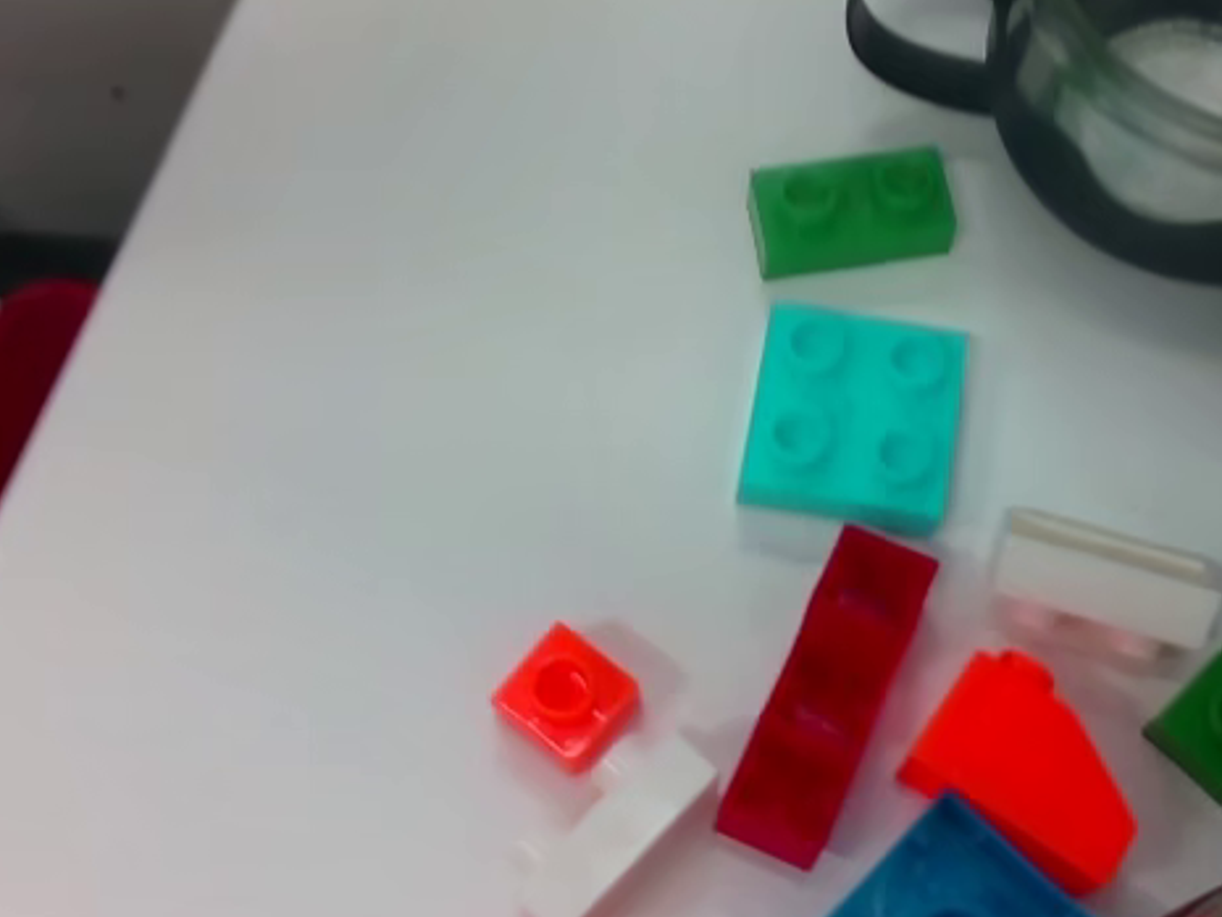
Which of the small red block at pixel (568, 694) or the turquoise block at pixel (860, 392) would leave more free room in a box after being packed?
the small red block
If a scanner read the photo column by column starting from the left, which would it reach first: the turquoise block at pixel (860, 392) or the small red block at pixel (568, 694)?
the small red block
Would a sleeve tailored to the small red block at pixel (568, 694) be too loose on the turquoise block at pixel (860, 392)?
no
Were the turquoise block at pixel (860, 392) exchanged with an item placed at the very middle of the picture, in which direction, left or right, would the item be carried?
right
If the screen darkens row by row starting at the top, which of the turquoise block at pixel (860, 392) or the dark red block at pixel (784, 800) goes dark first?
the turquoise block
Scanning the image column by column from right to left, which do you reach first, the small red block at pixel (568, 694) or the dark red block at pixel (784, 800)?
the dark red block
